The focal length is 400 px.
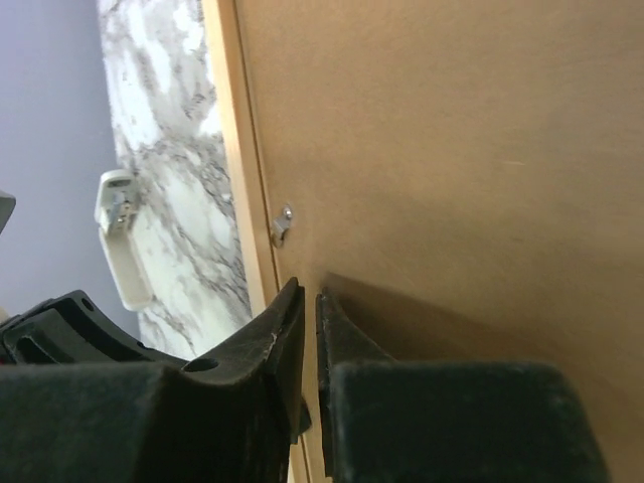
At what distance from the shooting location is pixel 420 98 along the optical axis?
0.106 m

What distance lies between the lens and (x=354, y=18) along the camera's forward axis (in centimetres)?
11.9

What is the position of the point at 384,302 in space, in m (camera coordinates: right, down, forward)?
(0.020, 0.019, 0.132)

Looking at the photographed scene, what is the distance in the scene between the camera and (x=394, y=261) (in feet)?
0.409

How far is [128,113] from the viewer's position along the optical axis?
358 mm

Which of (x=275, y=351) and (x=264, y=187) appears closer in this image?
(x=275, y=351)

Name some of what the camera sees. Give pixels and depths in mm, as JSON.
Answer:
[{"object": "backing board", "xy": [454, 151], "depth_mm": 101}]

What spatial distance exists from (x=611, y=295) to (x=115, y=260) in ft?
1.438

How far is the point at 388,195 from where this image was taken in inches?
4.79

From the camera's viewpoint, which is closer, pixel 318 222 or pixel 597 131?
pixel 597 131

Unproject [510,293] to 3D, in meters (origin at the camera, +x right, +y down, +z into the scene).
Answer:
(0.046, 0.012, 0.097)

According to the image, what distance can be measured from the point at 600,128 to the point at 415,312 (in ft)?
0.226

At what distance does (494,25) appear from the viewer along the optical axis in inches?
3.45

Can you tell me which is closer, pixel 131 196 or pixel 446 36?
pixel 446 36

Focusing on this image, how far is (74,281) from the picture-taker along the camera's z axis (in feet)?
1.584

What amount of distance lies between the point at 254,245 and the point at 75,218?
1.278 ft

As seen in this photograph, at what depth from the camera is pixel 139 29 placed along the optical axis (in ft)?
0.969

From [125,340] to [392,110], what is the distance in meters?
0.153
